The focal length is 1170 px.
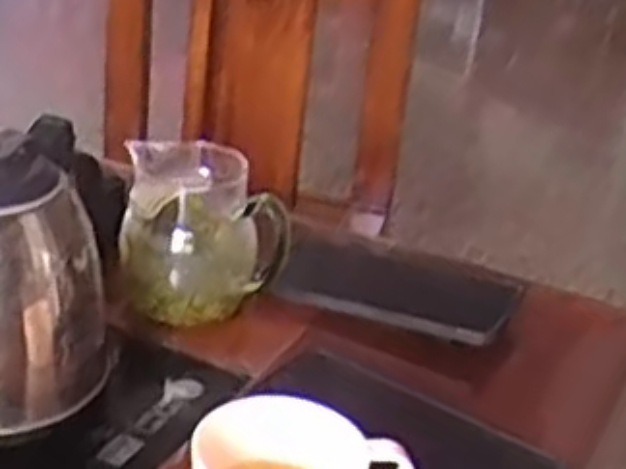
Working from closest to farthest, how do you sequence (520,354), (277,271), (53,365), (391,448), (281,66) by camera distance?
(391,448) < (53,365) < (277,271) < (520,354) < (281,66)

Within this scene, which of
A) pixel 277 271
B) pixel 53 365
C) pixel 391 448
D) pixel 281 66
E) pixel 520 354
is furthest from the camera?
pixel 281 66

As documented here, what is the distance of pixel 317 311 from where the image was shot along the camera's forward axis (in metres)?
0.765

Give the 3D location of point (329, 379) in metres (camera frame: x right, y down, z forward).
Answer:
(0.009, 0.086, 0.704)

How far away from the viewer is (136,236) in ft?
2.368

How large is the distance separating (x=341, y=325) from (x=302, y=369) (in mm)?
74

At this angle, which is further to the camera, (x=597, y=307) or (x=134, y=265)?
(x=597, y=307)

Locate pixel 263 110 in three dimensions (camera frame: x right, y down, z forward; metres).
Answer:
(-0.065, -0.163, 1.541)

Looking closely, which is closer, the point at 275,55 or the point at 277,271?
the point at 277,271

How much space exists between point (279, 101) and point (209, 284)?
2.686 feet

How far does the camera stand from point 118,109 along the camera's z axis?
1.727 m

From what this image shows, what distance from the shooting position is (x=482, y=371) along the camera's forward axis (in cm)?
76.7

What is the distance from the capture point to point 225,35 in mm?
1546

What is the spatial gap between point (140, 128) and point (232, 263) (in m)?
0.946

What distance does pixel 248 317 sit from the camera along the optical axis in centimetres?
75.1

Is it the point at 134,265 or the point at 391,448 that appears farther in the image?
the point at 134,265

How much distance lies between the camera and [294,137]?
1.549 meters

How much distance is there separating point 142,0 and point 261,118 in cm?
23.2

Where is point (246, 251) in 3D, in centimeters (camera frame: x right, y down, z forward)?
(-4.3, 1.1, 75.5)

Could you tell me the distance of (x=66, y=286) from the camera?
2.064ft

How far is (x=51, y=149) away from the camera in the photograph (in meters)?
0.626

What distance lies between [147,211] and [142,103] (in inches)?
38.61
